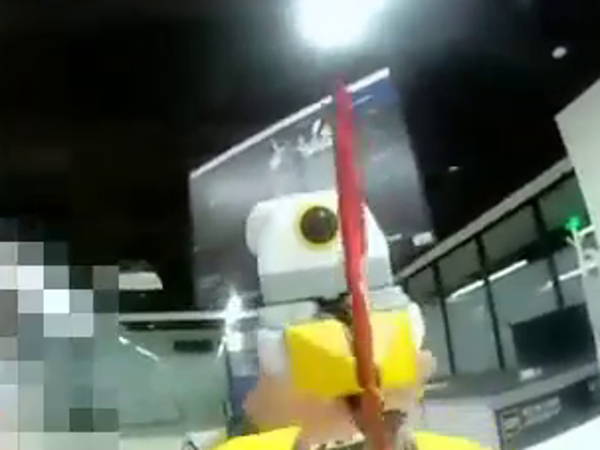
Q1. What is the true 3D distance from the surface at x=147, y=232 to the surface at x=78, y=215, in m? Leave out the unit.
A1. 0.72

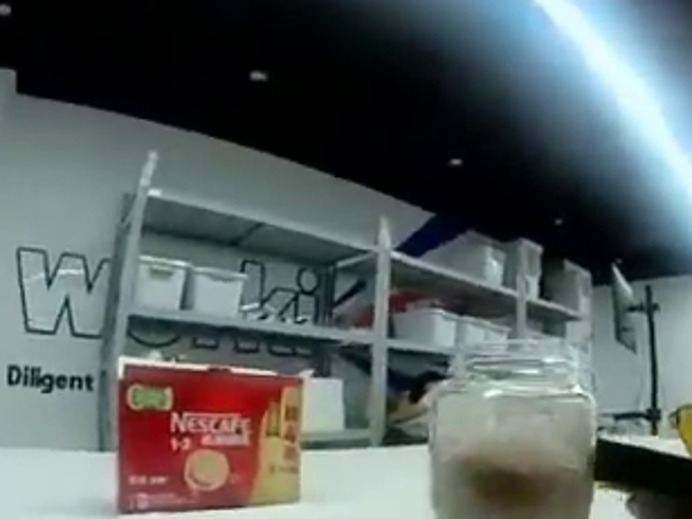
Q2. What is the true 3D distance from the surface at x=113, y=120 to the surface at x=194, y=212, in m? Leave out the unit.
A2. 1.04

